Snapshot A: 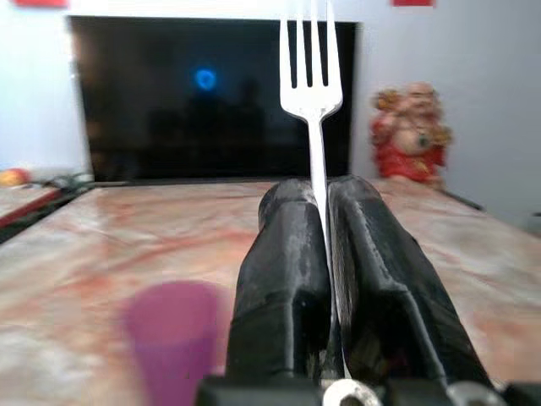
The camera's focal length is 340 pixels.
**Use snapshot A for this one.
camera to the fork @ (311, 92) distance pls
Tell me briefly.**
The fork @ (311, 92) lies at roughly 12 centimeters from the camera.

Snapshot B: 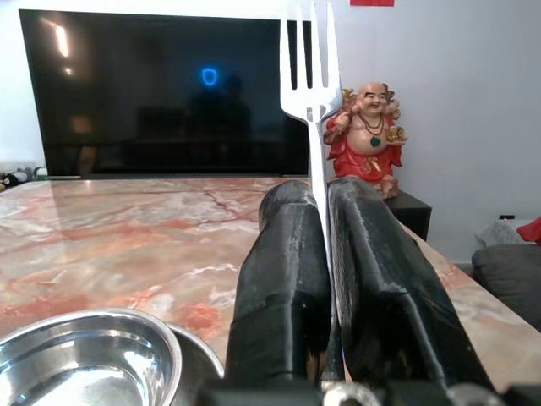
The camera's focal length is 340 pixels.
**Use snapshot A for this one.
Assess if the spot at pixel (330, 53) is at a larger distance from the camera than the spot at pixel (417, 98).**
No.

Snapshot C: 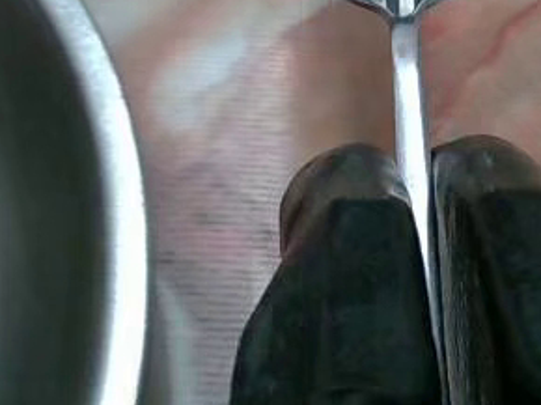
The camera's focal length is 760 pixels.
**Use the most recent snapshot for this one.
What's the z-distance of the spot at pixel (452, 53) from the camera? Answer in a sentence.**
Measured from the camera, the spot at pixel (452, 53) is 15 centimeters away.

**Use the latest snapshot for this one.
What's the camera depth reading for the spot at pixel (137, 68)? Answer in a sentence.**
Measured from the camera, the spot at pixel (137, 68) is 14 centimeters away.

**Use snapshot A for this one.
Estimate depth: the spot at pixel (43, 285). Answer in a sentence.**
The spot at pixel (43, 285) has a depth from the camera of 42 centimeters.

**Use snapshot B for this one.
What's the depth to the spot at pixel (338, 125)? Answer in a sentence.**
The camera is separated from the spot at pixel (338, 125) by 129 centimeters.

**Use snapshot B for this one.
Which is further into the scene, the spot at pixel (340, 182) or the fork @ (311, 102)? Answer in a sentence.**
Of the spot at pixel (340, 182) and the fork @ (311, 102), the one farther from the camera is the fork @ (311, 102).

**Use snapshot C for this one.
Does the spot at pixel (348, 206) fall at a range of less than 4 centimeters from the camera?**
No.

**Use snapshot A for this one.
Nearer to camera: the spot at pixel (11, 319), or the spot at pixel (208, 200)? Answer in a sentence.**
Looking at the spot at pixel (11, 319) and the spot at pixel (208, 200), the camera sits closer to the spot at pixel (11, 319).

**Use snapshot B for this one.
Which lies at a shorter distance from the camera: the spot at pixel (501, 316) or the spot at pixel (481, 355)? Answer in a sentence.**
Between the spot at pixel (481, 355) and the spot at pixel (501, 316), the nearer to the camera turns out to be the spot at pixel (481, 355).

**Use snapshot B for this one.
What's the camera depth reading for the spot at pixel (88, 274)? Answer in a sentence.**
The spot at pixel (88, 274) has a depth from the camera of 44 centimeters.

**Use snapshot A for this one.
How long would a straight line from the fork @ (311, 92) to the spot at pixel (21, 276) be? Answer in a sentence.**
Between the fork @ (311, 92) and the spot at pixel (21, 276), the distance is 48 centimeters.

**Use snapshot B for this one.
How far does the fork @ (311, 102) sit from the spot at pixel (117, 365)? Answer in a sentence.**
distance from the spot at pixel (117, 365) to the fork @ (311, 102) is roughly 24 centimeters

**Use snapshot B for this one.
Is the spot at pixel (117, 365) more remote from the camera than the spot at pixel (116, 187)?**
No.

